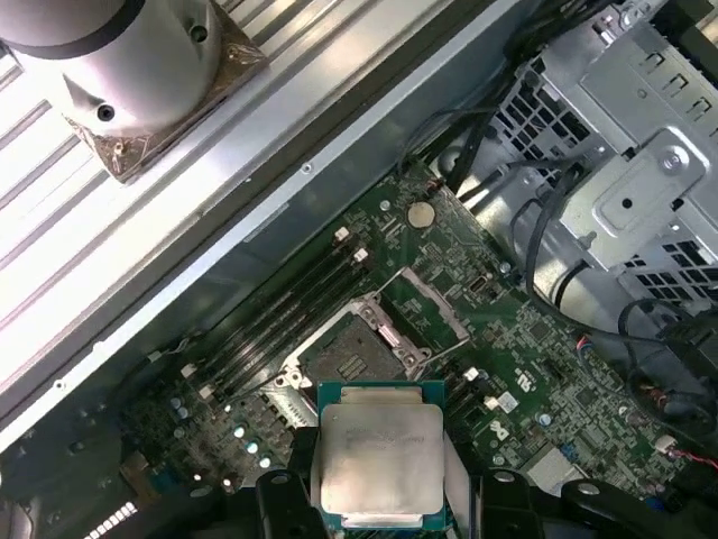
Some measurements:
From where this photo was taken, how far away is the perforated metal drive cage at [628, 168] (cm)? Somewhere near 25.3 cm.
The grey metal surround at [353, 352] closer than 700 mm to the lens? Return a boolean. true
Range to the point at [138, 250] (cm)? 36.4 cm or so.
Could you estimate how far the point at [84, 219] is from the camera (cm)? That's 36.6 cm.
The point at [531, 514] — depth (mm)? The point at [531, 514] sits about 95 mm away.
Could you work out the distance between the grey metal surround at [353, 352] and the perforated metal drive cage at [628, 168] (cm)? roughly 21.0 cm
